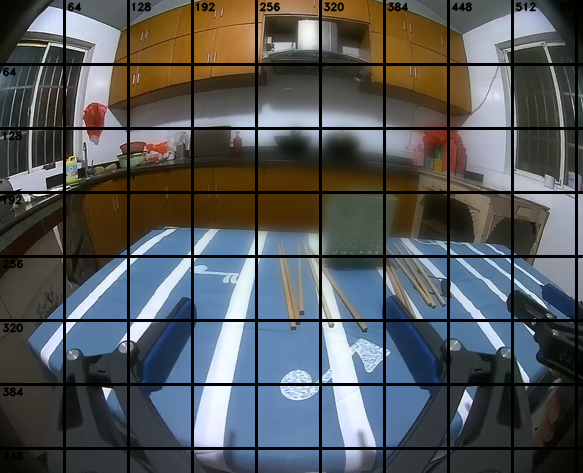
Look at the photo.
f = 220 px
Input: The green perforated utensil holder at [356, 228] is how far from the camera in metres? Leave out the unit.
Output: 0.40
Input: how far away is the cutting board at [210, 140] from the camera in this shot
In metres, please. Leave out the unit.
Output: 1.89
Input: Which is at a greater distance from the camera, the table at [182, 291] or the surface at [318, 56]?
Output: surface at [318, 56]
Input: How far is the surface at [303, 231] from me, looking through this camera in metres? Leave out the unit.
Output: 1.68
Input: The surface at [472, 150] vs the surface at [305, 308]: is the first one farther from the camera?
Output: Yes.
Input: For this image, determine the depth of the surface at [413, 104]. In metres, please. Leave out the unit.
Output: 1.75
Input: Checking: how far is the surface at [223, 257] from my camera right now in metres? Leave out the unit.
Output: 0.45
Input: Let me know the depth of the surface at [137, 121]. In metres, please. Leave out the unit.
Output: 1.82
